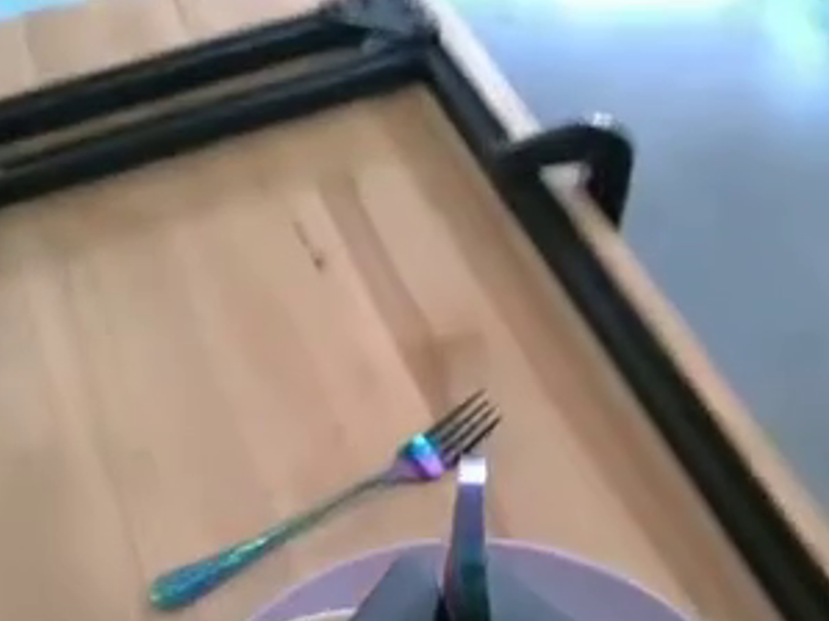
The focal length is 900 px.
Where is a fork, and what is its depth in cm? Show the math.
Pixel: (436, 447)
Edge pixels: (158, 609), (494, 414)
Apparent size = sqrt((494 - 158)^2 + (609 - 414)^2) = 388 px
Physical size ≈ 18.5 cm
Depth = focal length * physical size / apparent size = 900 * 18.5 / 388 = 42.9 cm
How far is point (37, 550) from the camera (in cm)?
41.9
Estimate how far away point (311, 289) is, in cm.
49.4
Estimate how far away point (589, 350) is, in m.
0.47
